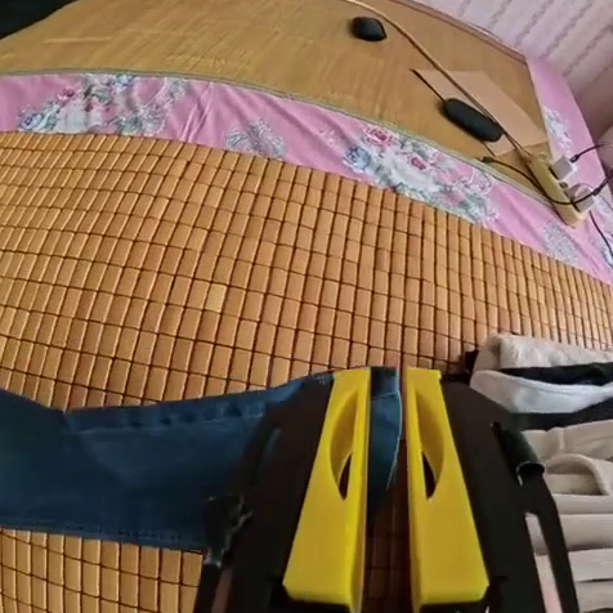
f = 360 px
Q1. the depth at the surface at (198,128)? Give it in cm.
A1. 61.3 cm

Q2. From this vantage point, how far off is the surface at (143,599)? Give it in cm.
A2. 30.5 cm

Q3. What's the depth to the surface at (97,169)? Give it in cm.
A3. 54.8 cm

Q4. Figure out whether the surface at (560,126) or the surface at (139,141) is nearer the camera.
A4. The surface at (139,141)

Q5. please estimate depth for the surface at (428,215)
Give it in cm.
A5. 60.4 cm

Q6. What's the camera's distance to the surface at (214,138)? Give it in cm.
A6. 60.6 cm

